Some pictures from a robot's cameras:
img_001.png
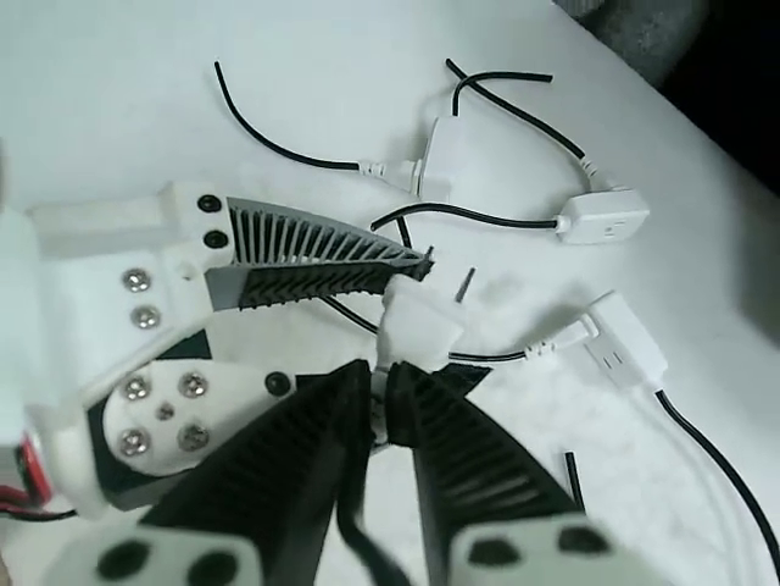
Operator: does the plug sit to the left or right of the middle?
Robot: right
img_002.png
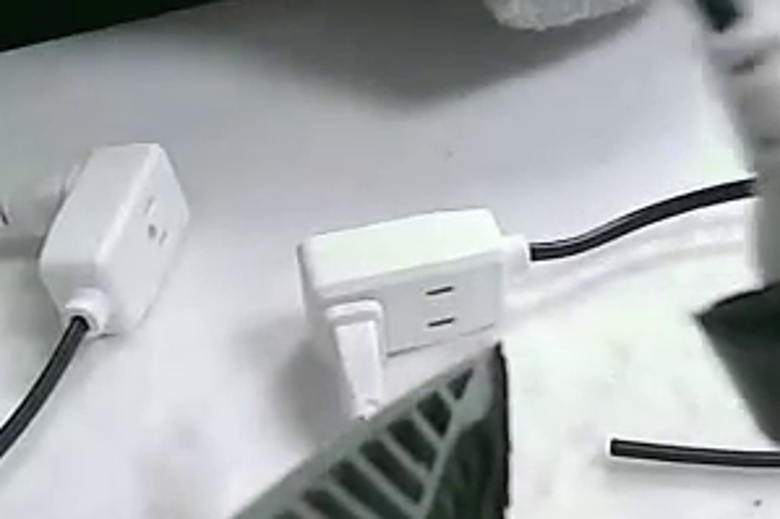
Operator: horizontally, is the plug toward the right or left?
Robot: left
